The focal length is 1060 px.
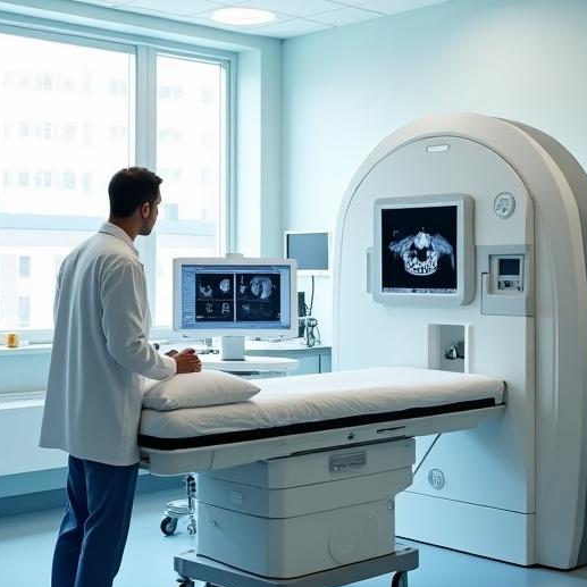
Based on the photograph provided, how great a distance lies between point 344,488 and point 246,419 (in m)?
0.62

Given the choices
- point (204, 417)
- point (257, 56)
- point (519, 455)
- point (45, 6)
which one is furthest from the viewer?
point (257, 56)

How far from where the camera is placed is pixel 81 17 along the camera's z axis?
6.10m

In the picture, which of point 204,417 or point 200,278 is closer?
point 204,417

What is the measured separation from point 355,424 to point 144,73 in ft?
11.7

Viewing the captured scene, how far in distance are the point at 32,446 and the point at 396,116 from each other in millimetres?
2875

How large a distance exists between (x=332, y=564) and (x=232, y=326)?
5.40 ft

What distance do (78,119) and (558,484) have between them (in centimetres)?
356

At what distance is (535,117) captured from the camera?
5.70 meters

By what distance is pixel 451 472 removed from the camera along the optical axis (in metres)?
4.92

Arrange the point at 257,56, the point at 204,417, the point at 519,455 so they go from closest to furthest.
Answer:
the point at 204,417 → the point at 519,455 → the point at 257,56

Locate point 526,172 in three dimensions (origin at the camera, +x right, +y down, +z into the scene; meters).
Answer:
(1.02, -0.53, 4.68)

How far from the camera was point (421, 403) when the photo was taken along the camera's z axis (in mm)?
4214

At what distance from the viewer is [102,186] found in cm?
651

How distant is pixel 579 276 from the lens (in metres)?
4.57

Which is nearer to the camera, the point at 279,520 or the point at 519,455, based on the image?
the point at 279,520

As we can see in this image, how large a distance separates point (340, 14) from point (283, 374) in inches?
93.1

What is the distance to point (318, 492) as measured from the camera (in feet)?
12.6

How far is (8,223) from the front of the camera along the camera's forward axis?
6.04 meters

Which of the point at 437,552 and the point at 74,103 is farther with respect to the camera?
the point at 74,103

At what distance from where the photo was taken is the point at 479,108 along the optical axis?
19.6 feet

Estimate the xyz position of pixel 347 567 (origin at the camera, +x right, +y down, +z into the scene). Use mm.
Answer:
(202, 1020, 3937)

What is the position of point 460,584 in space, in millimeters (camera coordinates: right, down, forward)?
(692, 1208, 4399)
